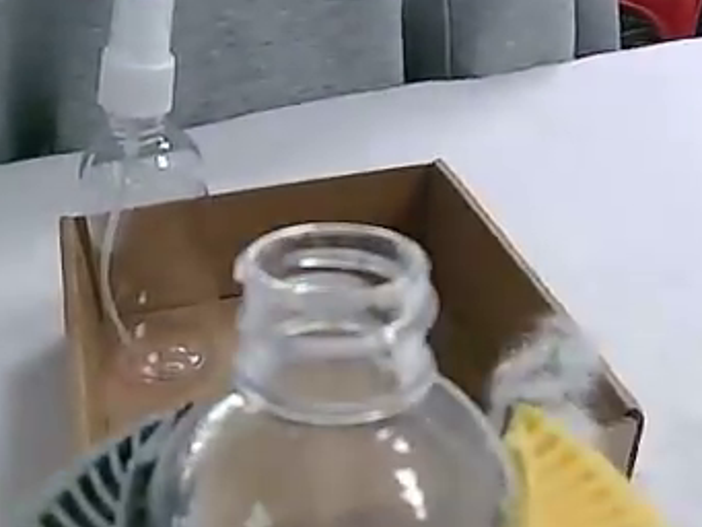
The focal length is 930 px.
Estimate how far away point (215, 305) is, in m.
0.391
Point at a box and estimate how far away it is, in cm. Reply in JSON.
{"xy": [495, 297], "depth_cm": 34.6}
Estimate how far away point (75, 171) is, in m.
0.499
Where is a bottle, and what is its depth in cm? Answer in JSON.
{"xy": [334, 505], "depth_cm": 9.6}
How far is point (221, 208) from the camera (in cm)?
37.1
